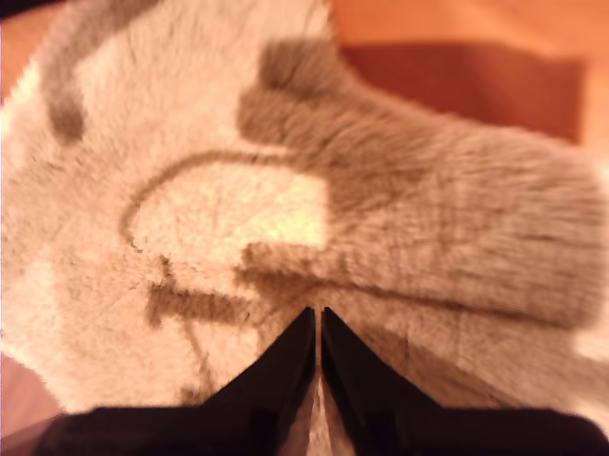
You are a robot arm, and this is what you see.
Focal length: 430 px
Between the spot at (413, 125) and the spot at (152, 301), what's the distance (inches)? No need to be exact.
5 in
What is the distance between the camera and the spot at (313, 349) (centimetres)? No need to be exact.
11 cm
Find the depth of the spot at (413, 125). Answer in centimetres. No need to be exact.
13 cm
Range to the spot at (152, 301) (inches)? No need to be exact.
7 in
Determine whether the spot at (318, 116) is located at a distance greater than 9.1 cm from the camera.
Yes
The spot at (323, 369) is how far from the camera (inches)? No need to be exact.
5 in
